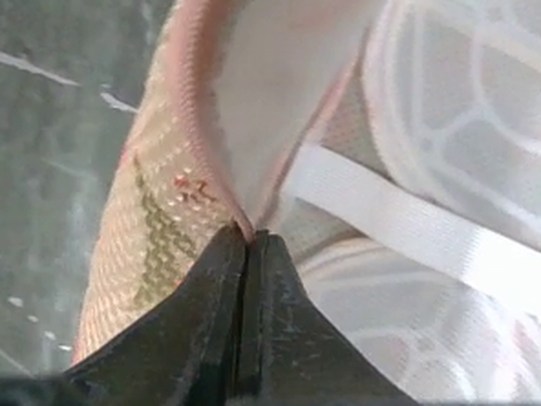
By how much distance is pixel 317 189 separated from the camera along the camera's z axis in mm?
307

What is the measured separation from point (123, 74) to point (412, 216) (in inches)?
5.40

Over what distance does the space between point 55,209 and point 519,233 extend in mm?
197

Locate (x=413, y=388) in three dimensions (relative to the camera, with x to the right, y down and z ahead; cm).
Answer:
(5.8, 7.5, 32.4)

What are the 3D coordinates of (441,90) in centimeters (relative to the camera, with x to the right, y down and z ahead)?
(6.7, -4.4, 30.7)

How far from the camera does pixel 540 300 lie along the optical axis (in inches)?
12.12

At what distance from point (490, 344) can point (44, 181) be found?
202 millimetres

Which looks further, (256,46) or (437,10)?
(437,10)

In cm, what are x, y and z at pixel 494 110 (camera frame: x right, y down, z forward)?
(8.8, -3.6, 30.6)

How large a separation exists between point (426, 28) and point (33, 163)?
18.0cm

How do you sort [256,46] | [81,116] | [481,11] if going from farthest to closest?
1. [81,116]
2. [481,11]
3. [256,46]

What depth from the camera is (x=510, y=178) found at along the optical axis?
1.007 ft

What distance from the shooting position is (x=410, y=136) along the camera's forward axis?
310mm

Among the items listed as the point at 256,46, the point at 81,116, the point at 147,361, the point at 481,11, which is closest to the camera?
the point at 147,361

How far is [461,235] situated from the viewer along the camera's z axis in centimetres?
30.6

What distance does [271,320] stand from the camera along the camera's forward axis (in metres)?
0.10

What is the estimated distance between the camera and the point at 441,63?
0.31 meters

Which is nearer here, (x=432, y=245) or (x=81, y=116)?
(x=432, y=245)

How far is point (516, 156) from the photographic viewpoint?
30.6 cm

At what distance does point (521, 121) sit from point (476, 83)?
23 millimetres

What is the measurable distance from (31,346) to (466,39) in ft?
0.76

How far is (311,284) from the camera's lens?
312 mm

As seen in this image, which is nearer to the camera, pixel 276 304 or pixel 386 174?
pixel 276 304
